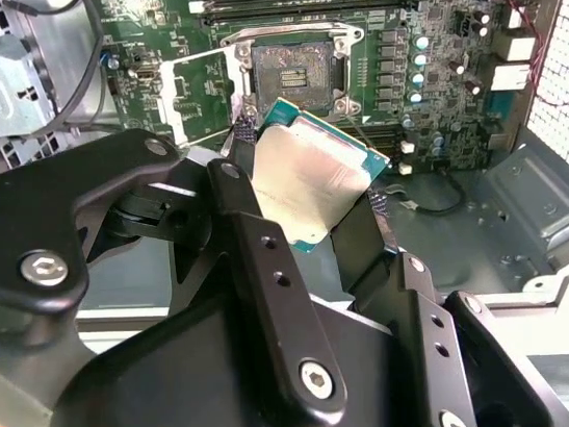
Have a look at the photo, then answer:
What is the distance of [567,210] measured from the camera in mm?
237

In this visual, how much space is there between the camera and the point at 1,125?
0.245m

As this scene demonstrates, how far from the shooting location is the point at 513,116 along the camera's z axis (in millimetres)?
307

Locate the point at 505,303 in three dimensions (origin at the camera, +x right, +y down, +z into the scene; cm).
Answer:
(12.6, 5.1, 24.0)

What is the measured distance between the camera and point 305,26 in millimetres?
287

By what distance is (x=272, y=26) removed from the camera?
28.7 centimetres

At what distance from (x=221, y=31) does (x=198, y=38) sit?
0.018 metres

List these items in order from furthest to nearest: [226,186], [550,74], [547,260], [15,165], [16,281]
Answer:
1. [15,165]
2. [550,74]
3. [547,260]
4. [226,186]
5. [16,281]

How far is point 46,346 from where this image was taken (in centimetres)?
6.0

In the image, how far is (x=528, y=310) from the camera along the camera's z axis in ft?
0.791

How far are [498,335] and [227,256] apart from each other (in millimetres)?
70

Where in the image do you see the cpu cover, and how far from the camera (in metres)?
[202,58], 0.302 metres

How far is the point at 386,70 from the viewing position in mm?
301

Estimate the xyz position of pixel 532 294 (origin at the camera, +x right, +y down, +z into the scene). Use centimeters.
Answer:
(14.0, 4.5, 23.7)

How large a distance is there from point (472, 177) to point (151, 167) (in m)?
0.315

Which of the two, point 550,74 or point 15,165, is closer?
point 550,74

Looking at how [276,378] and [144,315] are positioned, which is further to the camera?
[144,315]

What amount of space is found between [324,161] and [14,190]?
0.094 meters
